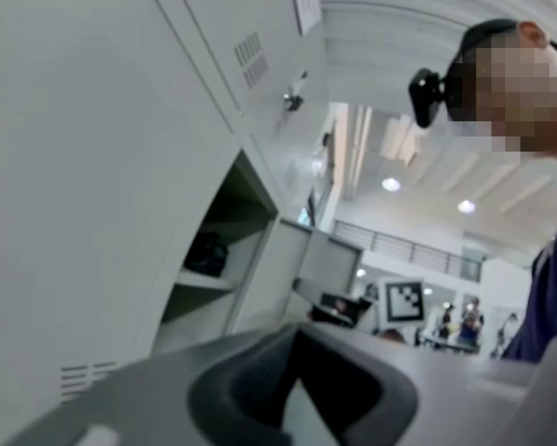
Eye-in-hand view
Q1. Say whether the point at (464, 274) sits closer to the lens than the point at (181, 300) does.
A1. nope

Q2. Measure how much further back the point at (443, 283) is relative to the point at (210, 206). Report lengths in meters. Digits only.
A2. 3.7

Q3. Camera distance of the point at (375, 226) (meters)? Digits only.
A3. 5.5

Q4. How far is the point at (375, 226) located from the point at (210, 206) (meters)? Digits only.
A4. 5.9

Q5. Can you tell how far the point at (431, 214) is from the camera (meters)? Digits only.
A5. 5.1

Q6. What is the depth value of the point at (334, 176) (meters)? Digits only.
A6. 5.7

